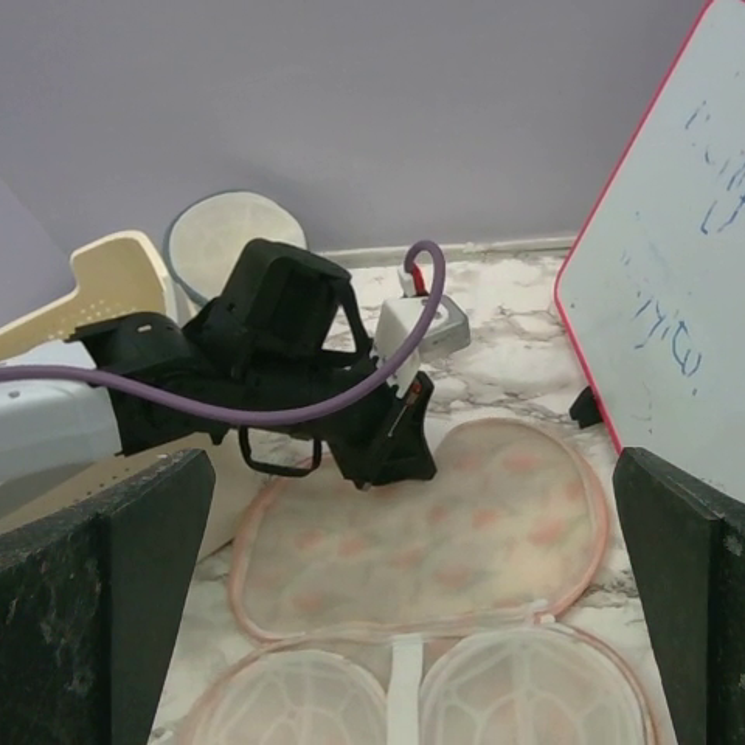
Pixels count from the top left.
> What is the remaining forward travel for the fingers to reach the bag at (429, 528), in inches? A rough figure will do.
7 inches.
